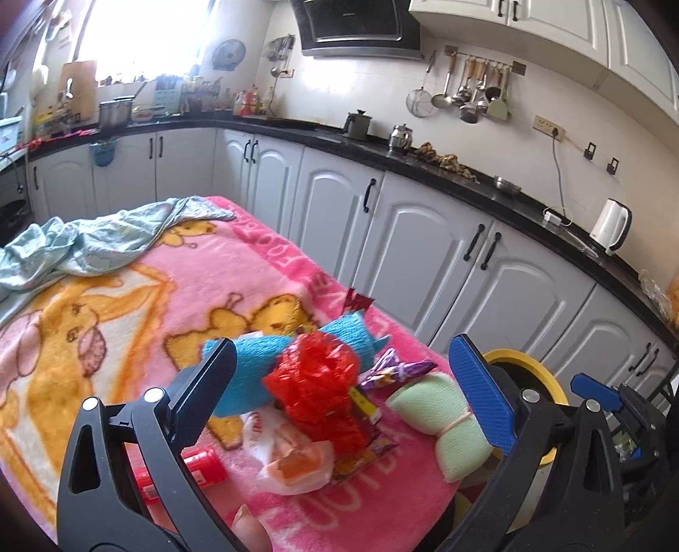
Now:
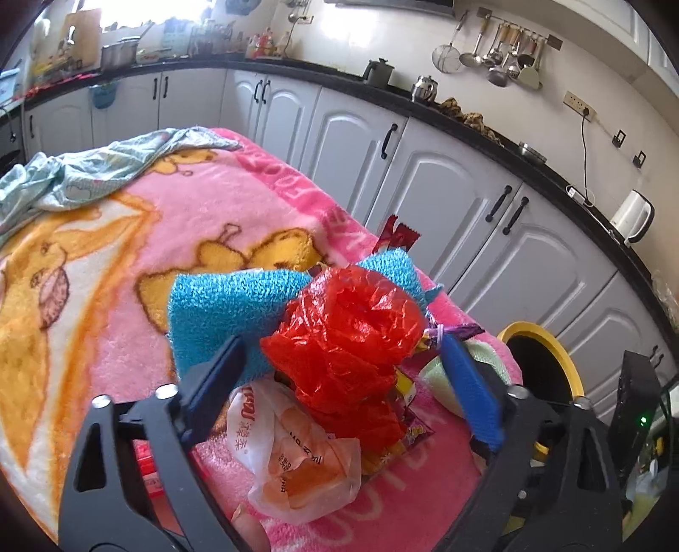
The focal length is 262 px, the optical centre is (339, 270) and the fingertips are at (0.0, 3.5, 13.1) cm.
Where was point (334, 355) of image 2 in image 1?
[303, 384]
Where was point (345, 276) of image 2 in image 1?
[311, 338]
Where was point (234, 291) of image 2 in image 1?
[244, 350]
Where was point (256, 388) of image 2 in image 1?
[262, 412]
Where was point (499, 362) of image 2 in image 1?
[456, 390]
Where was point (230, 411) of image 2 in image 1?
[244, 428]
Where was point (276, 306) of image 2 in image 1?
[270, 358]
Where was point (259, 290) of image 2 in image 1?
[259, 349]
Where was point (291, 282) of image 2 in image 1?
[280, 342]
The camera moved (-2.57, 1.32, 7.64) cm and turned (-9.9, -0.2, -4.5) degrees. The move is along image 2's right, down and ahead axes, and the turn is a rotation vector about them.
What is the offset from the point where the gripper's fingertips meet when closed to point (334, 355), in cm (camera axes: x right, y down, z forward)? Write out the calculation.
Same point in image 1: (303, 384)
Lens distortion: too large to triangulate
Depth ≈ 9.0 cm
Right of the camera = (x - centre x) × depth / focal length = (334 - 339) × 9.0 / 262 = -0.2 cm
Down from the camera = (y - centre y) × depth / focal length = (355 - 270) × 9.0 / 262 = 2.9 cm
Offset = (right, down, depth) - fingertips = (-0.2, 2.9, 9.0) - (0.0, 3.5, 13.1) = (-0.2, -0.6, -4.1) cm
Between the fingers? maybe
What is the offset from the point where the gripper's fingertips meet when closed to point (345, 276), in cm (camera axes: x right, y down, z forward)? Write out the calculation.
Same point in image 1: (311, 338)
Lens distortion: small
Without the rotation = (311, 338) rotated by (9.9, 0.2, 4.5) degrees = (309, 289)
Parallax in x = 309 - 345 = -36 px
Pixels from centre = 309 - 339 = -30 px
Depth = (focal length × move right - pixels from centre × move ahead) / parallax = (262 × (-2.57) - (-30) × 7.64) / (-36) = (-673.34 - (-229.2)) / (-36) = -444.14 / (-36) = 12.3 cm
Right of the camera = (x - centre x) × depth / focal length = (345 - 339) × 12.3 / 262 = 0.3 cm
Down from the camera = (y - centre y) × depth / focal length = (276 - 270) × 12.3 / 262 = 0.3 cm
Offset = (right, down, depth) - fingertips = (0.3, 0.3, 12.3) - (0.0, 3.5, 13.1) = (0.3, -3.2, -0.8) cm
Between the fingers? no
